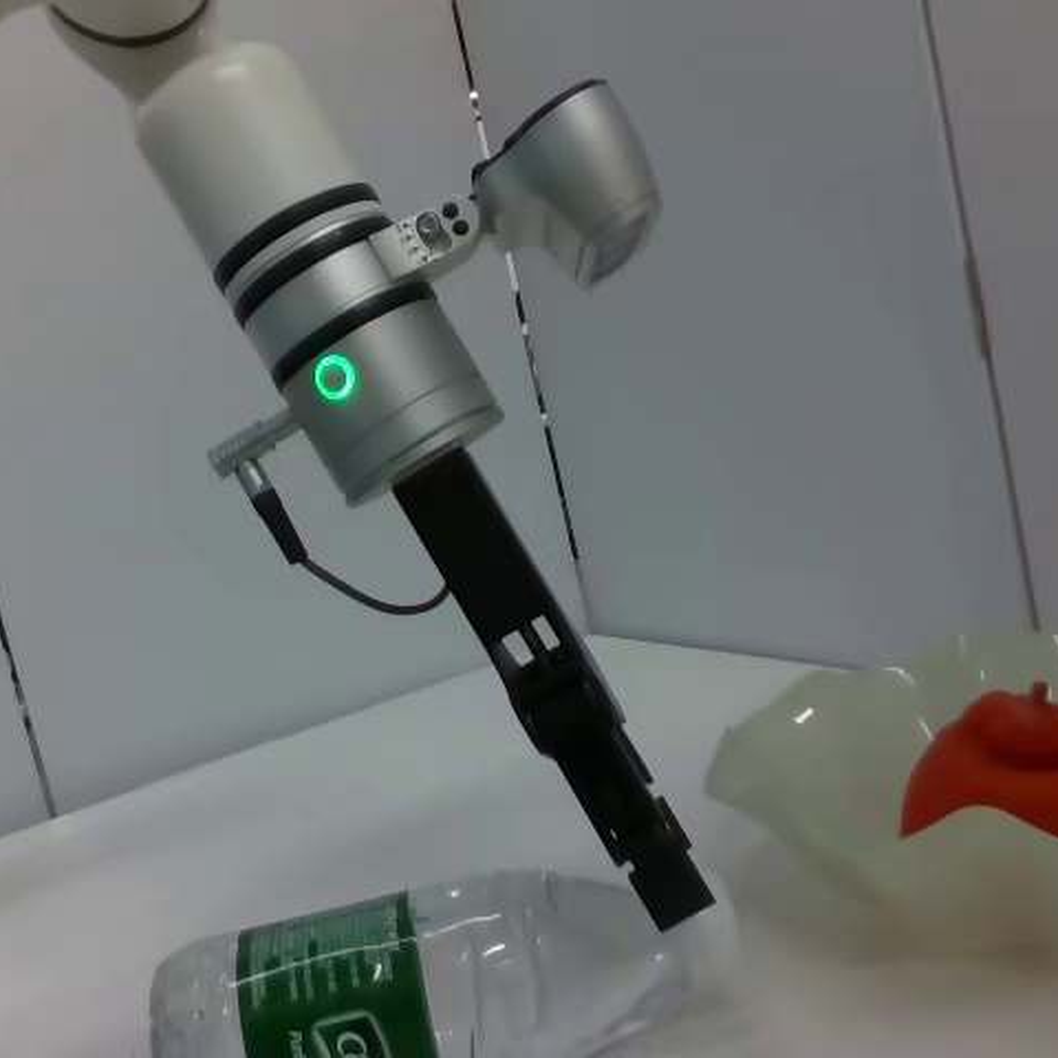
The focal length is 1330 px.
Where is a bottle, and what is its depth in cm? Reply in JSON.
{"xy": [521, 964], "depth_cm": 39.2}
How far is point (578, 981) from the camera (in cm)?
39.3
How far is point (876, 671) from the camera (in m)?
0.558
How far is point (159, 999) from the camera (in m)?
0.393
